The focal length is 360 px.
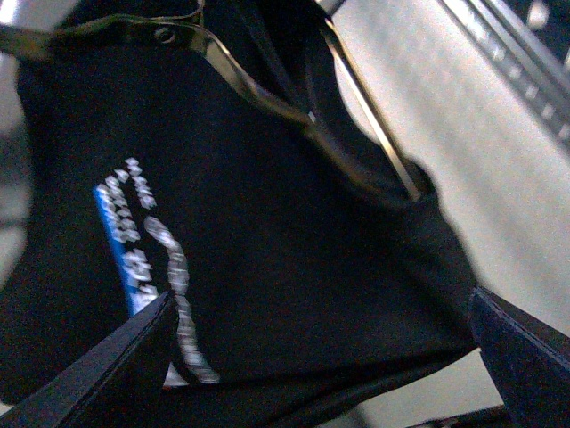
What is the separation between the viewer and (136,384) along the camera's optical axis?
0.08 metres

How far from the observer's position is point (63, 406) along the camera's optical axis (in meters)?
0.06

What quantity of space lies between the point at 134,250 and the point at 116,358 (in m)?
0.27

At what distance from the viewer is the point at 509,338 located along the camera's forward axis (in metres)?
0.08

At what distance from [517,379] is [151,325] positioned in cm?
8.7

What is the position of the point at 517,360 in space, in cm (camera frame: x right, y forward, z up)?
(5.5, 8.3, -3.4)

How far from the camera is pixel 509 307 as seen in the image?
8.8cm

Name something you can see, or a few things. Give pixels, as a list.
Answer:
- shirt (294, 251)

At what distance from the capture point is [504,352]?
86mm

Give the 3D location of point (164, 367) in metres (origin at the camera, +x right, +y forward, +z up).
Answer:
(-0.032, 0.093, -0.039)

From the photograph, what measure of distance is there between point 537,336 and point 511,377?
0.01 m

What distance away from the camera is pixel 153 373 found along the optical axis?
8.6 cm

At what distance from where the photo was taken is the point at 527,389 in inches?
3.15

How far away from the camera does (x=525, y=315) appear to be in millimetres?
85

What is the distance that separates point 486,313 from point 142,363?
0.285 feet
